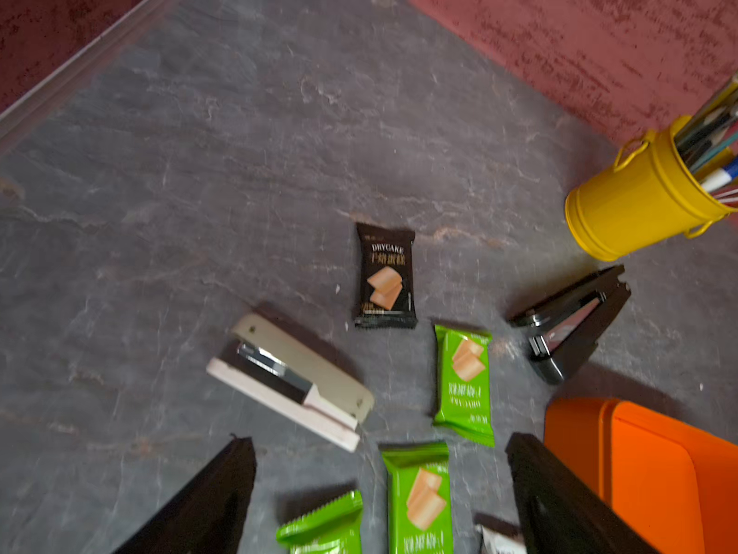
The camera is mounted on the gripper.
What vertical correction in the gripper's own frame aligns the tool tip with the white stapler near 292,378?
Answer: Down 0.057 m
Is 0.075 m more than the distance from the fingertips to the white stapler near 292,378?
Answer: No
